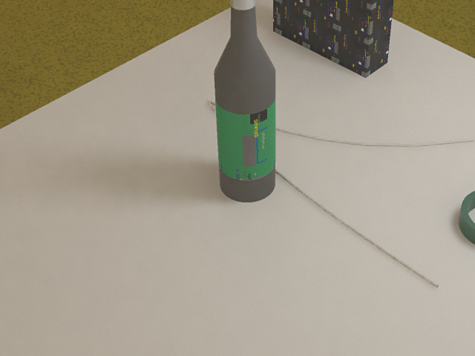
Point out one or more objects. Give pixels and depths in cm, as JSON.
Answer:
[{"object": "bottle", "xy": [246, 110], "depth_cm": 112.1}]

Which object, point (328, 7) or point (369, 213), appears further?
point (328, 7)

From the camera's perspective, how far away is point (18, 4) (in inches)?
133.72

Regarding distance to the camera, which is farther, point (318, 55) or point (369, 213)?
point (318, 55)

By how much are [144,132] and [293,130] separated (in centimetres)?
21.8

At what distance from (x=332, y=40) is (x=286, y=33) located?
9.9 cm

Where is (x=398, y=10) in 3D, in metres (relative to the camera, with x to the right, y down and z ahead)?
(0.580, -0.601, 3.298)

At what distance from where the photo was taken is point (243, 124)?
1136mm

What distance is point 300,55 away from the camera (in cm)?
147.3

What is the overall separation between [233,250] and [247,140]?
0.140 metres

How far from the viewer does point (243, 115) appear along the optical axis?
1.125 metres

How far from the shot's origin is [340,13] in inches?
54.76

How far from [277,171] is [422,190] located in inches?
7.80

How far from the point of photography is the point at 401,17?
326.5 cm

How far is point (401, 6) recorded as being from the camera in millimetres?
3320

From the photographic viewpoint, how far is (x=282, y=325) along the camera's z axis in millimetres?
1071

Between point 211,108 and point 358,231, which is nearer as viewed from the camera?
point 358,231

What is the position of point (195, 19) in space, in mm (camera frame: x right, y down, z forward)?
(-150, -568, 3290)
